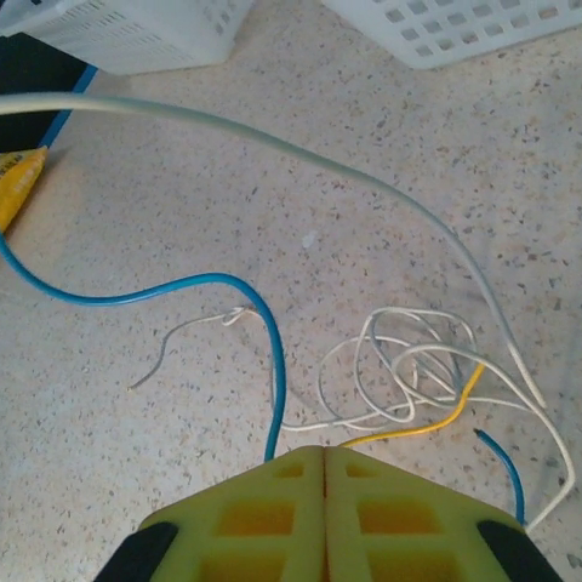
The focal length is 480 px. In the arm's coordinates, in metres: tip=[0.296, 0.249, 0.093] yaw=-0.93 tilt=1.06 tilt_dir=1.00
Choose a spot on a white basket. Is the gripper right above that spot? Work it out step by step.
White basket: pixel (124, 36)
Where the gripper would land: (463, 502)
Error right in the picture ≈ -0.183 m
Error up in the picture ≈ 0.320 m
Picture right, in the arm's axes = (cos(yaw), sin(yaw)) = (cos(-0.93), sin(-0.93)) = (0.598, -0.802)
Picture up, in the arm's axes = (-sin(yaw), cos(yaw)) = (0.802, 0.598)
Move = error right * picture right + error up * picture up = -0.183 * (0.598, -0.802) + 0.320 * (0.802, 0.598) = (0.147, 0.338) m
Goal = tip + move = (0.296, 0.249) + (0.147, 0.338) = (0.443, 0.587) m
Length of the move = sqrt(0.147^2 + 0.338^2) = 0.369 m
Lined up (within 0.02 m)? 0.369 >= 0.02, so no
